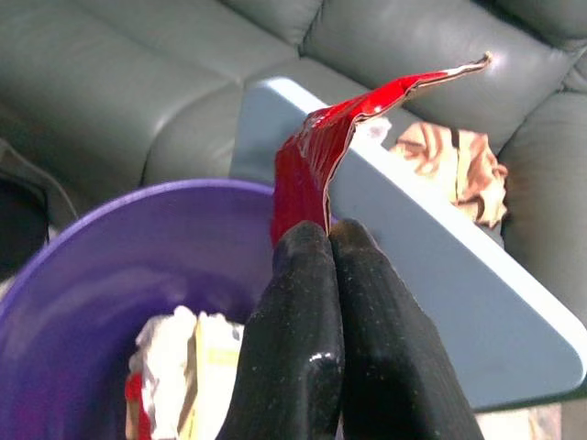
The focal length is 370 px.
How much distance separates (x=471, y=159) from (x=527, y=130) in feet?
0.627

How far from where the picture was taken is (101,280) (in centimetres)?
30.5

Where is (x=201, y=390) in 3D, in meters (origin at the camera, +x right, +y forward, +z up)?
(-0.091, 0.371, -0.175)

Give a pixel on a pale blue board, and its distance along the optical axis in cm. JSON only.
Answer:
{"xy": [439, 248], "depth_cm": 30.7}

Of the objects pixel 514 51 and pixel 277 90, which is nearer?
pixel 277 90

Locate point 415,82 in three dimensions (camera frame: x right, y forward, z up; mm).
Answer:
(36, 110, 39)

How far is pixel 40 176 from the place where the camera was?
84.7 cm

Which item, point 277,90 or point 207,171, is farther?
point 207,171

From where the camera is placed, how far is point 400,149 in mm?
682

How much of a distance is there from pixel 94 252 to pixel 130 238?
0.032m

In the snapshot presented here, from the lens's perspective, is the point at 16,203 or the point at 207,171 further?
the point at 16,203

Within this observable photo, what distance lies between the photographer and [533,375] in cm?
30.0

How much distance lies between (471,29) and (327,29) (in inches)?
12.01

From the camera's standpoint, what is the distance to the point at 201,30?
0.780 meters

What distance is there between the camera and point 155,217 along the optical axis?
0.308 meters

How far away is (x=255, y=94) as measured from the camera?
1.170ft

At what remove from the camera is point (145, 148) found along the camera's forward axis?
57.3cm

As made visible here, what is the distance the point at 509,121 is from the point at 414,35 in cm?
27.6
